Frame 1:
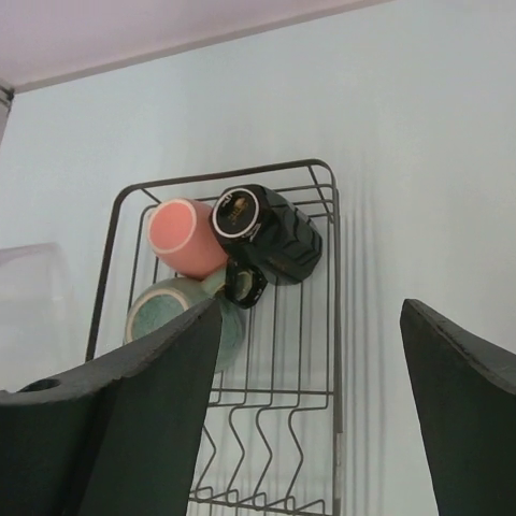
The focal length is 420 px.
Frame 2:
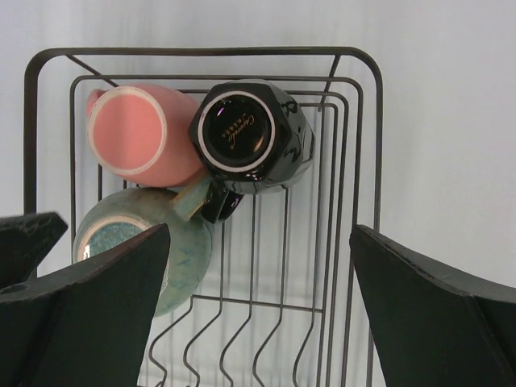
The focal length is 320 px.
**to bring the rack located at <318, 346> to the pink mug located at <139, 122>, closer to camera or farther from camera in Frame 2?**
Closer

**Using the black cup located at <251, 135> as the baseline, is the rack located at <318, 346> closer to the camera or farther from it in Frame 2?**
Farther

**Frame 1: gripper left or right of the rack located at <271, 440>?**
Right

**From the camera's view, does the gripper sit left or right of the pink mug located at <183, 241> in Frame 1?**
Right

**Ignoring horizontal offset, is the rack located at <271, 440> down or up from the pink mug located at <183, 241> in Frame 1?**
Down

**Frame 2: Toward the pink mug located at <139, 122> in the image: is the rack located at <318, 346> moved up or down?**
Up

